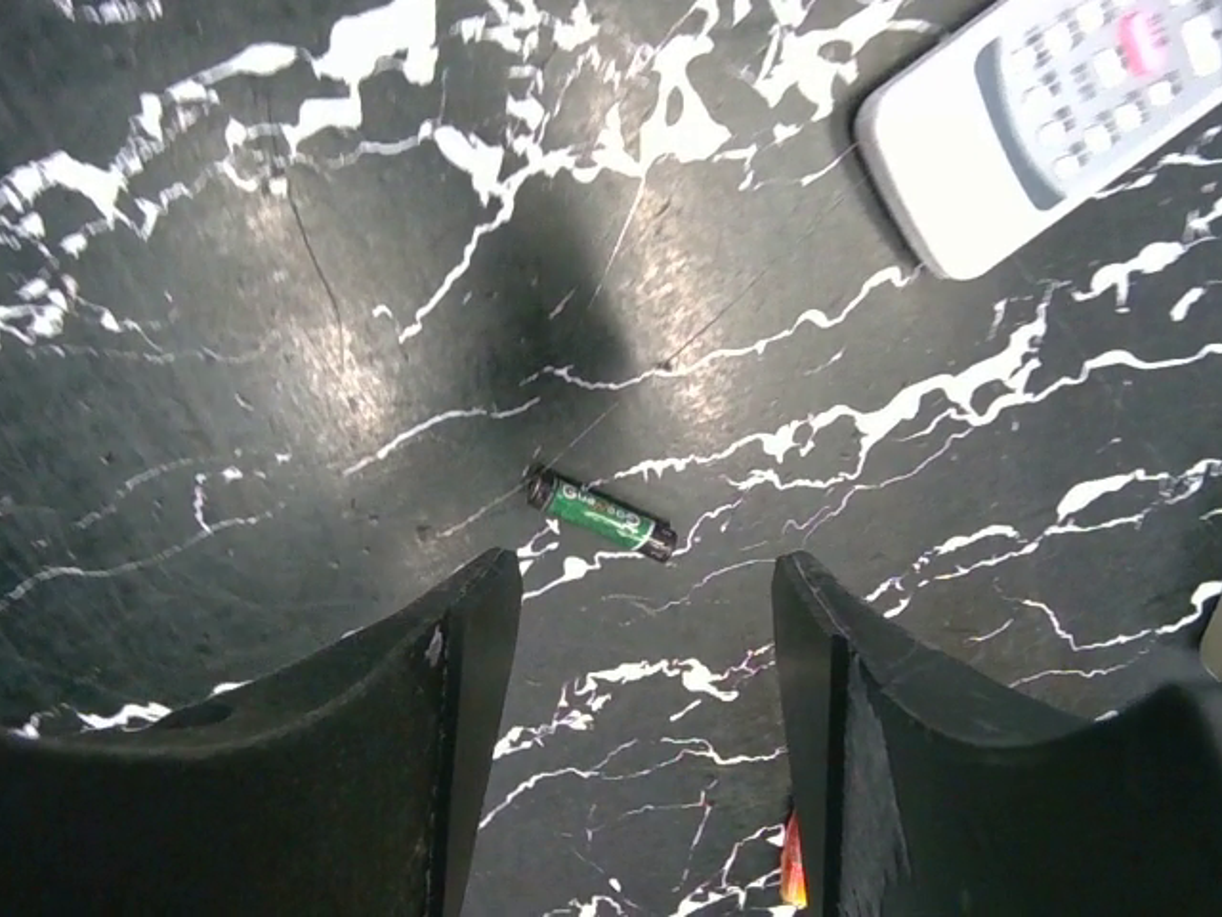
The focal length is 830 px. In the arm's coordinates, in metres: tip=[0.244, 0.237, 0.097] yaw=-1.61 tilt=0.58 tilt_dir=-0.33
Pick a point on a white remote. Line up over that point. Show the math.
White remote: pixel (1056, 90)
Spot straight below the gripper: (595, 435)
Error right in the image ≈ 0.114 m
Error up in the image ≈ 0.088 m
Image right, in the arm's axes = (cos(yaw), sin(yaw)) = (cos(-1.61), sin(-1.61)) = (-0.039, -0.999)
Image up, in the arm's axes = (-sin(yaw), cos(yaw)) = (0.999, -0.039)
Move = error right · image right + error up · image up = 0.114 · (-0.039, -0.999) + 0.088 · (0.999, -0.039) = (0.083, -0.117) m
Target = tip + move = (0.244, 0.237) + (0.083, -0.117) = (0.327, 0.120) m
Distance to move = √(0.083² + (-0.117)²) = 0.143 m
Lined up to begin with (within 0.02 m)? 0.143 ≥ 0.02, so no
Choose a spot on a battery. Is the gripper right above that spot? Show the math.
Battery: pixel (556, 495)
Spot straight below the gripper: (595, 435)
Error right in the image ≈ -0.012 m
Error up in the image ≈ -0.015 m
Image right, in the arm's axes = (cos(yaw), sin(yaw)) = (cos(-1.61), sin(-1.61)) = (-0.039, -0.999)
Image up, in the arm's axes = (-sin(yaw), cos(yaw)) = (0.999, -0.039)
Move = error right · image right + error up · image up = -0.012 · (-0.039, -0.999) + (-0.015) · (0.999, -0.039) = (-0.015, 0.013) m
Target = tip + move = (0.244, 0.237) + (-0.015, 0.013) = (0.229, 0.250) m
Distance to move = √((-0.015)² + 0.013²) = 0.01985 m
Lined up (within 0.02 m)? 0.01985 < 0.02, so yes
